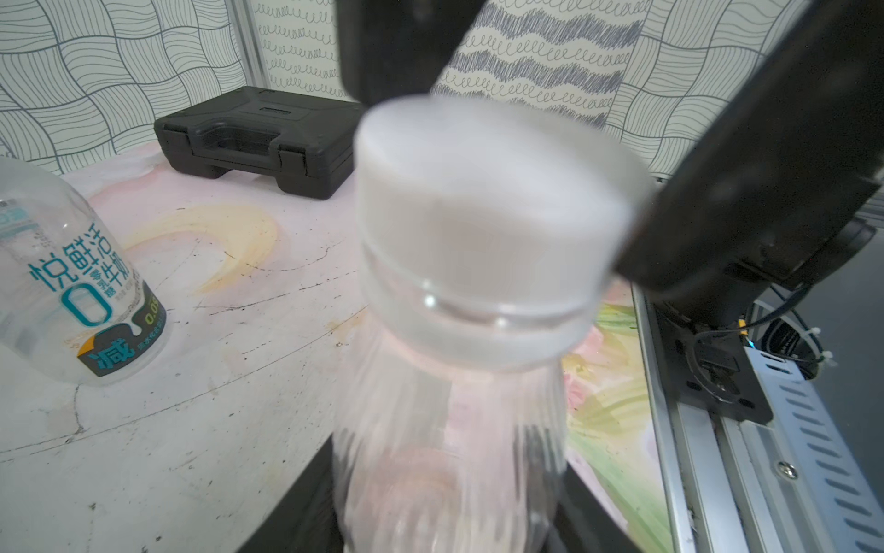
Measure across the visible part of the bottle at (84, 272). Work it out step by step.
Real size ≈ 11.9 cm
Edges: (84, 199), (84, 384)
Size in pixels = 384 − 199 = 185 px
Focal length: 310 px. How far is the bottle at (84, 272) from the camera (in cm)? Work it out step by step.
Depth = focal length × real size ÷ size in pixels = 310 × 11.9 ÷ 185 = 19.9 cm
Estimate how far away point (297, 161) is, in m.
0.373
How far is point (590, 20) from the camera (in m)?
0.441
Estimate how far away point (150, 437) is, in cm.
19.9
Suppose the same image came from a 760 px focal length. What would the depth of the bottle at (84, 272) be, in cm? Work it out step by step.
Depth = focal length × real size ÷ size in pixels = 760 × 11.9 ÷ 185 = 48.9 cm
